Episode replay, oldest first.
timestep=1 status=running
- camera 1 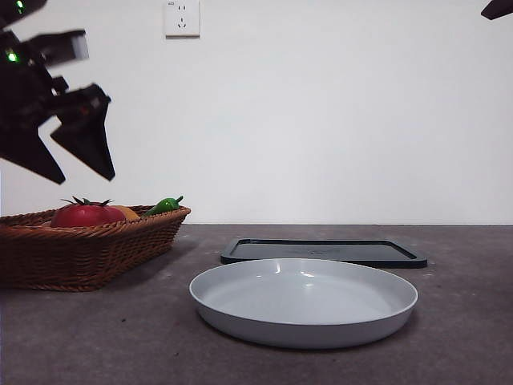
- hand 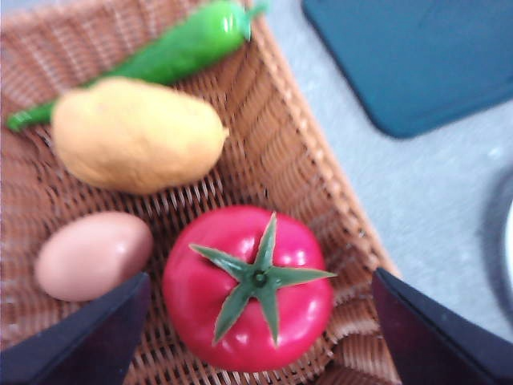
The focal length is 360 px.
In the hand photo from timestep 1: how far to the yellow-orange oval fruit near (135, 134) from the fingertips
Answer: 4.5 in
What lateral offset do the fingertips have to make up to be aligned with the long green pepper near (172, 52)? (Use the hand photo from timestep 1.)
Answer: left by 2.2 in
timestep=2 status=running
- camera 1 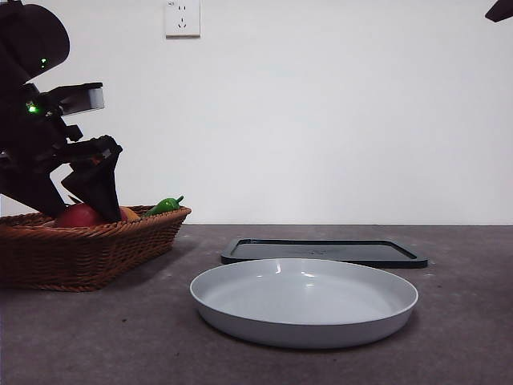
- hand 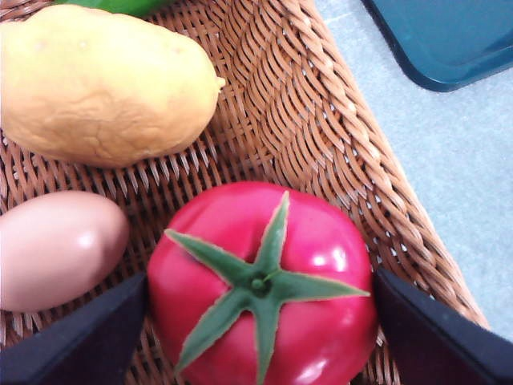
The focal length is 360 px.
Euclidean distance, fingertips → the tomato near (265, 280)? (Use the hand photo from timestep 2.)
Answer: 0.6 in
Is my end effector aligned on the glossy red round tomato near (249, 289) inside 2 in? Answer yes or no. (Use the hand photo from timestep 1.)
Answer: yes
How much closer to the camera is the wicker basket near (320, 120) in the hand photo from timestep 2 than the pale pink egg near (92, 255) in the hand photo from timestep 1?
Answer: 1.3 in
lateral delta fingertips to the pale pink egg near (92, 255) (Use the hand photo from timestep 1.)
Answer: left by 3.5 in
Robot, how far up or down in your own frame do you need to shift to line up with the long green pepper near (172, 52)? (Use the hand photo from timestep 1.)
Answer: up by 2.9 in
